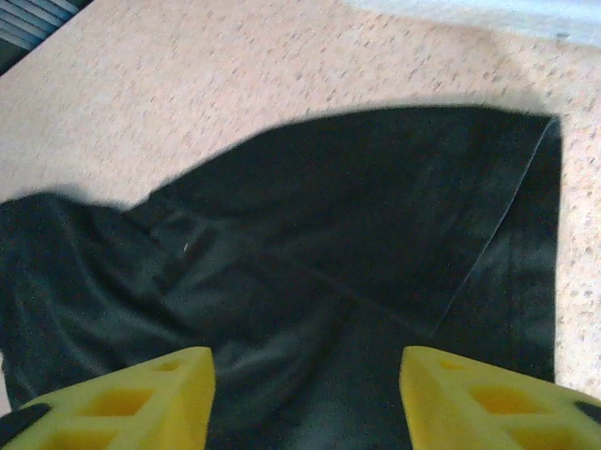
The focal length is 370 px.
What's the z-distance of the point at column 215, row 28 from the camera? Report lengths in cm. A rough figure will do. 35 centimeters.
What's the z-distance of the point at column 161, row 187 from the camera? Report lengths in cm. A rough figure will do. 36 centimeters.
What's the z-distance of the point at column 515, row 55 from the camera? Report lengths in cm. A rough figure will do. 23 centimeters.
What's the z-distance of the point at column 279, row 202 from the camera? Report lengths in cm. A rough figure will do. 31 centimeters.
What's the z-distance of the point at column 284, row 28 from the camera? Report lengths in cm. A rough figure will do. 31 centimeters.
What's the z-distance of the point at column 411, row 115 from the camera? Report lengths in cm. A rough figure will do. 26 centimeters.
